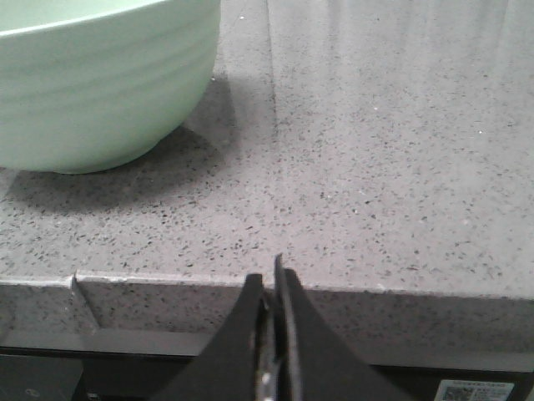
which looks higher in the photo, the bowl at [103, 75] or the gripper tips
The bowl at [103, 75].
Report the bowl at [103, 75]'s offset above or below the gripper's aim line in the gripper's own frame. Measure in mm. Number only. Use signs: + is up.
55
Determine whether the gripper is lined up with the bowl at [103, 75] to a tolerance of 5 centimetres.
No.
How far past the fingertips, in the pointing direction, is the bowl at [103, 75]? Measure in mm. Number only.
87
